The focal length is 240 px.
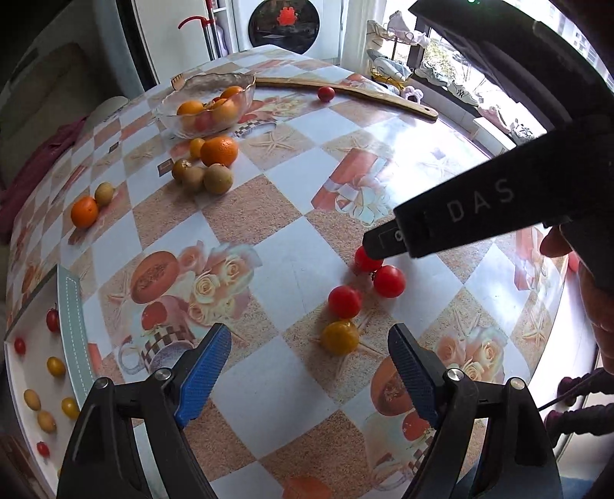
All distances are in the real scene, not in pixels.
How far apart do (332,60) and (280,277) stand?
83.39 inches

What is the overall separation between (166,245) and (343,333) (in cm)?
15.6

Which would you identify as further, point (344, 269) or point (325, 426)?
point (344, 269)

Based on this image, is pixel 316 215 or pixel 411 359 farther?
pixel 316 215

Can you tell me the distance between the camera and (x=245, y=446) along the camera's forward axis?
114 mm

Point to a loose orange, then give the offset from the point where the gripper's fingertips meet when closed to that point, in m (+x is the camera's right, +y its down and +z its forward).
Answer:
(220, 151), offset (-0.079, -0.134, 0.053)

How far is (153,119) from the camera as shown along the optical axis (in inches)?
10.63

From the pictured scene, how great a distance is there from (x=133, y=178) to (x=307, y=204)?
215 mm

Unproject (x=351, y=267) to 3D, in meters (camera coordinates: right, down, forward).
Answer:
(0.030, 0.004, 0.166)

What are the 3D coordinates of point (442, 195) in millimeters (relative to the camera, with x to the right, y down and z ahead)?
(35, -17, 53)

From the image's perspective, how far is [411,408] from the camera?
122 millimetres

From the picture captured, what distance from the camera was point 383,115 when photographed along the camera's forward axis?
25.2 centimetres

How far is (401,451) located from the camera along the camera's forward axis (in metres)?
0.108

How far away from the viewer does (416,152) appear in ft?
0.728

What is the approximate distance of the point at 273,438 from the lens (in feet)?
0.385

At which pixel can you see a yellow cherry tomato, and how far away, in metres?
[339,338], 0.128 metres

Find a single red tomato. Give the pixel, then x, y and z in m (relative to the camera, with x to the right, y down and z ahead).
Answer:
(326,93), at (0.022, -0.218, 0.250)

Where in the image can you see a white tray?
(30, 377)

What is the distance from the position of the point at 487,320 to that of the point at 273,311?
165 millimetres

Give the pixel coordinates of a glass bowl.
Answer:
(207, 102)

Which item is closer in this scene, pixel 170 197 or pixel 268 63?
pixel 170 197

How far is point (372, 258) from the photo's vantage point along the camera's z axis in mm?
138

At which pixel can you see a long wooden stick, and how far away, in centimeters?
(358, 93), 26.3 centimeters
